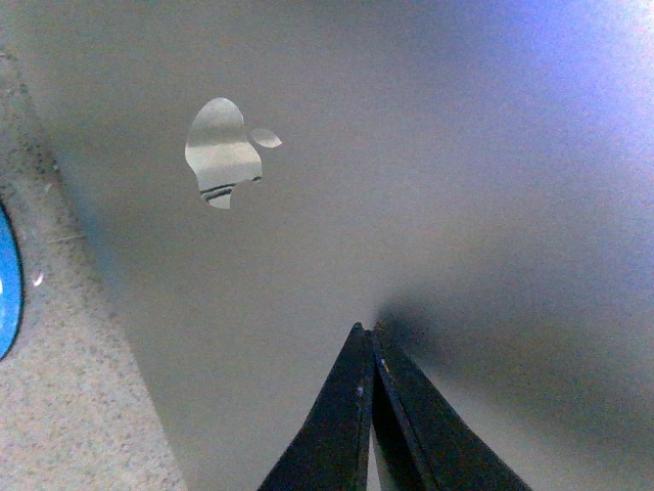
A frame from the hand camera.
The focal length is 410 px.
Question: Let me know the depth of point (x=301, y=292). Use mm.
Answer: Estimated at 113 millimetres.

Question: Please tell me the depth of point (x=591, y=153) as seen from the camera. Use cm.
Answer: Depth: 7 centimetres.

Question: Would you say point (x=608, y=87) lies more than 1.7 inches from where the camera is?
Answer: yes

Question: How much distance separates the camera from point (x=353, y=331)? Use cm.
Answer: Close to 8 centimetres.

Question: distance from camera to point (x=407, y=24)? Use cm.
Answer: Depth: 8 centimetres.

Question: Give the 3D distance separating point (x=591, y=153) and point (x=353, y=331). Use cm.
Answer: Approximately 5 centimetres.

